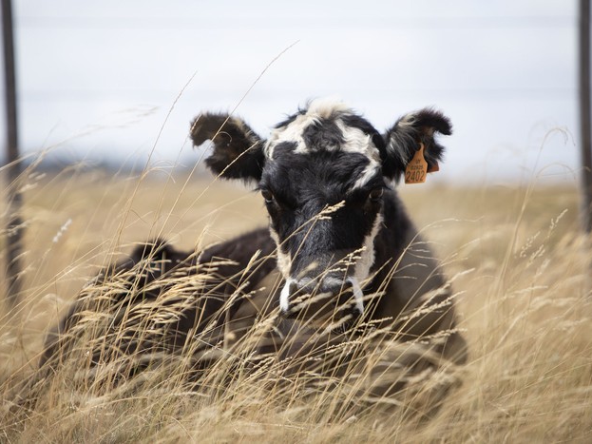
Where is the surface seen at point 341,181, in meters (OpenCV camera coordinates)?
(0.26, -0.23, 6.70)

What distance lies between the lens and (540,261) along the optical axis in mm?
11222

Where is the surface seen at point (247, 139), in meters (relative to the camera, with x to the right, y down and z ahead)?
(-0.32, -0.55, 7.91)

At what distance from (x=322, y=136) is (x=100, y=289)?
1837mm

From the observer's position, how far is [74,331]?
5.71 metres

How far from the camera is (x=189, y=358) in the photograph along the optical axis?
5.62 metres

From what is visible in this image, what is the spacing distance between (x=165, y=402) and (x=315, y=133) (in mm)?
2545

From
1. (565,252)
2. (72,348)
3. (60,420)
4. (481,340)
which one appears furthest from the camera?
(565,252)

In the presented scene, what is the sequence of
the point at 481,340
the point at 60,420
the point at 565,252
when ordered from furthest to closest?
the point at 565,252 > the point at 481,340 > the point at 60,420

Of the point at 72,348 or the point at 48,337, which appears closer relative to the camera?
the point at 72,348

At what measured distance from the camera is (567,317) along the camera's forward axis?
8.55 metres

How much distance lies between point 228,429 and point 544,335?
234 cm

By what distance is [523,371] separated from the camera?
6.36 meters

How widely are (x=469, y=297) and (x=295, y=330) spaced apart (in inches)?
94.7

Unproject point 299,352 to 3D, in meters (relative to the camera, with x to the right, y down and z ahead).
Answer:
(0.02, 0.70, 6.41)

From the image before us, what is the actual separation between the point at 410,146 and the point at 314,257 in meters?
1.79

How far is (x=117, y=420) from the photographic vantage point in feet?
16.9

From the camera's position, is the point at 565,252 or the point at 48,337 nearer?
the point at 48,337

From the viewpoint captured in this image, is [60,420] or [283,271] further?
[283,271]

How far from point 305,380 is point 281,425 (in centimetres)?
159

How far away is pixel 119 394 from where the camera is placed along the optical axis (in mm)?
5474

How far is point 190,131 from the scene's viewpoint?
7.29 m

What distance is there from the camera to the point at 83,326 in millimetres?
5537
